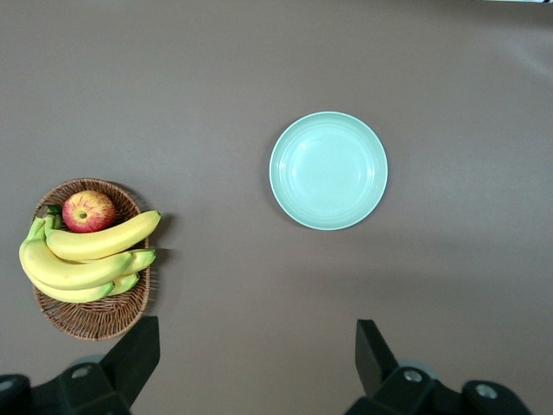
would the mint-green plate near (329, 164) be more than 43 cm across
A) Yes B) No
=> B
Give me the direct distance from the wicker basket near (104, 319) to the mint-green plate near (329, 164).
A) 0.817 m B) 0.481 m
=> B
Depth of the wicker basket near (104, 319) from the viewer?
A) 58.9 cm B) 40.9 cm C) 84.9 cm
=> A
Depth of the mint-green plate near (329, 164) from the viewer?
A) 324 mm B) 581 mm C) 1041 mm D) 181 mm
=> B
